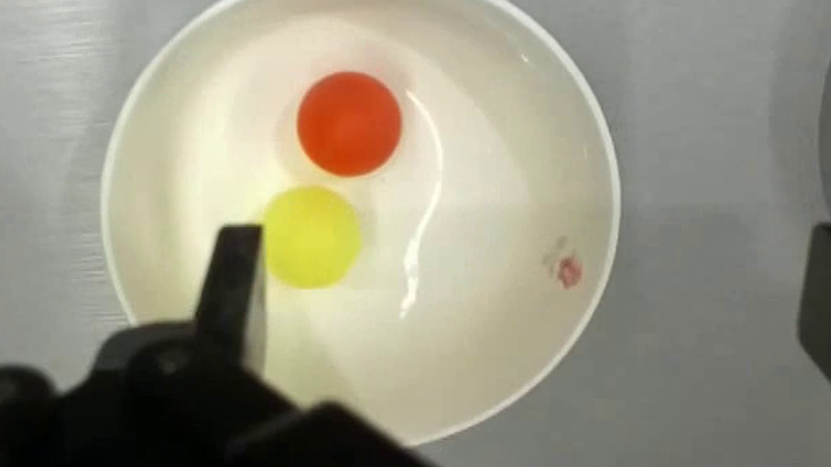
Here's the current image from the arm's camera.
[INFO] the orange ball located at (348, 115) → the bowl located at (420, 342) length: 4 inches
